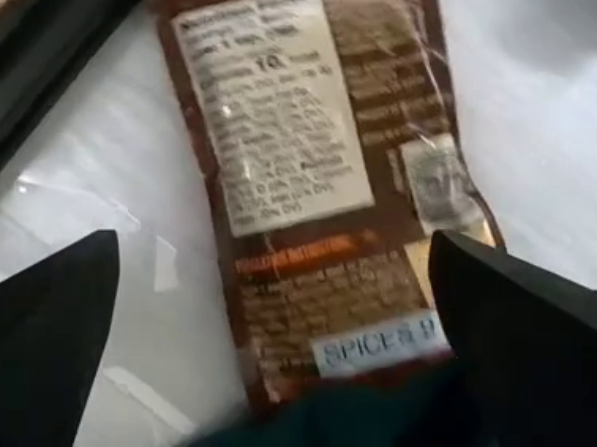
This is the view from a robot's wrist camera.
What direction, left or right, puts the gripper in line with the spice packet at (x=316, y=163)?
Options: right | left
right
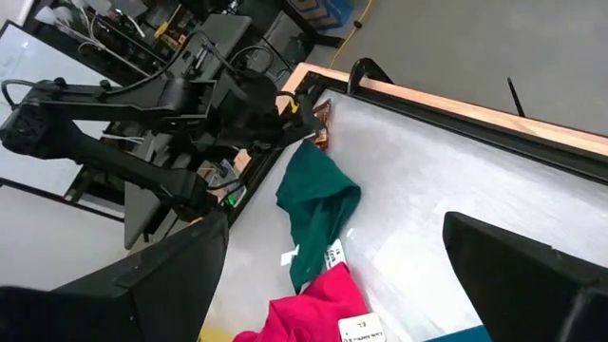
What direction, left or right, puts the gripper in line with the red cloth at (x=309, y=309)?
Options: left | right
left
